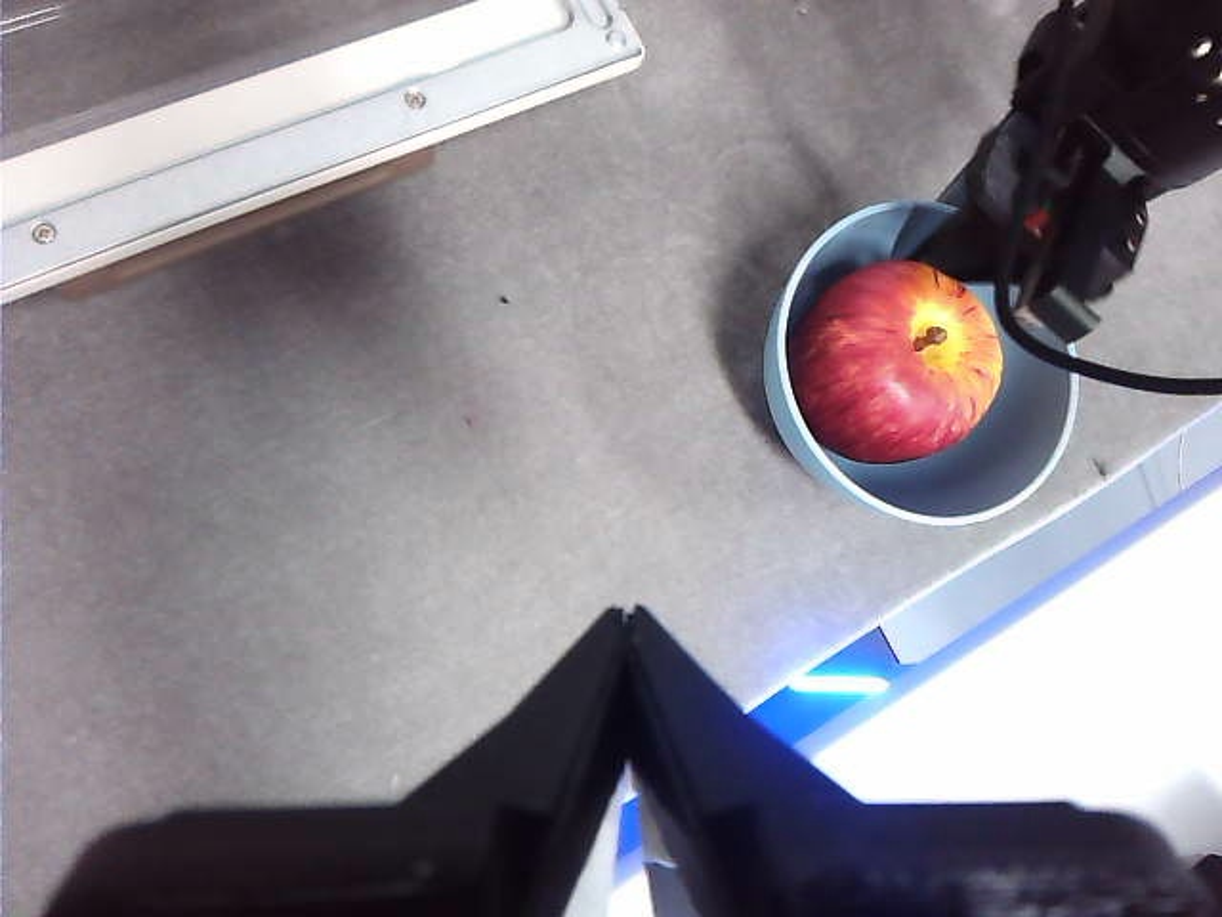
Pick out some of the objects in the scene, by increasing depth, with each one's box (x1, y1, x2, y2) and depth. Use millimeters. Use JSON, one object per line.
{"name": "red apple", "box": [789, 262, 1002, 462], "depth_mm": 299}
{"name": "blue bowl", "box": [764, 203, 1079, 525], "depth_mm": 328}

